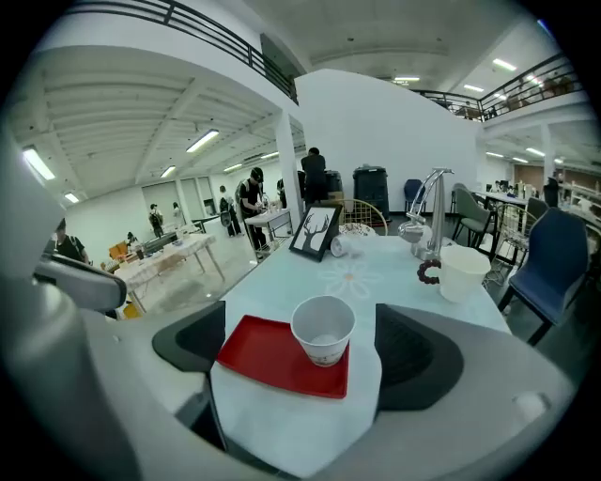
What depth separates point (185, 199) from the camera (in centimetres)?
462.3

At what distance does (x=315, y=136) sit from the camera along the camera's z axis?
9.029ft

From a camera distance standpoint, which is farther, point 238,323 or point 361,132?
point 361,132

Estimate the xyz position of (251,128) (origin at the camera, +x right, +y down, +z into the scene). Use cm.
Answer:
(-116.1, -263.2, 286.3)

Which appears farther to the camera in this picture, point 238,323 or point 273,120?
point 273,120

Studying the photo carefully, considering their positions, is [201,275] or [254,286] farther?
[201,275]

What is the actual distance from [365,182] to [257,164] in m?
4.17

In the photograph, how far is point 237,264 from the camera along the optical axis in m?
2.45

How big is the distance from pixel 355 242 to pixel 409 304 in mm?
245

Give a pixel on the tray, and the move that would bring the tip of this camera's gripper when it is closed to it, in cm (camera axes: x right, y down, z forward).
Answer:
(273,362), offset (-3.2, 13.8, 6.7)

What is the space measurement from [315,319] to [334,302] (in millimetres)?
41

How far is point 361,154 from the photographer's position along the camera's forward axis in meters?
2.51

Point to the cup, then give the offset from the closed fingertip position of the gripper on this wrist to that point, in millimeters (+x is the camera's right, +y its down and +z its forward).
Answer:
[324,330], offset (47, 96, 94)

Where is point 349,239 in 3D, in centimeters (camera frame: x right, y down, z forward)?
(15.9, 0.8, 43.0)

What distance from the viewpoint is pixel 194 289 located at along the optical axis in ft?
6.15

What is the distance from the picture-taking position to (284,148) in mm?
2392

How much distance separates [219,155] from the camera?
401.7cm

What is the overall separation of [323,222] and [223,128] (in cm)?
377.7

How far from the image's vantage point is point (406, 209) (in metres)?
2.46
